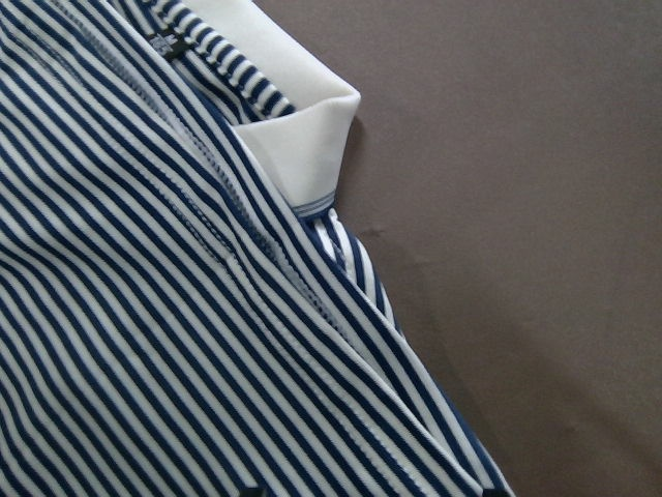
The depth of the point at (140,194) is 177 millimetres.
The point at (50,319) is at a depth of 179 millimetres.
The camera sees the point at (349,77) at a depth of 187 millimetres.
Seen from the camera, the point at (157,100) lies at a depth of 182 millimetres.
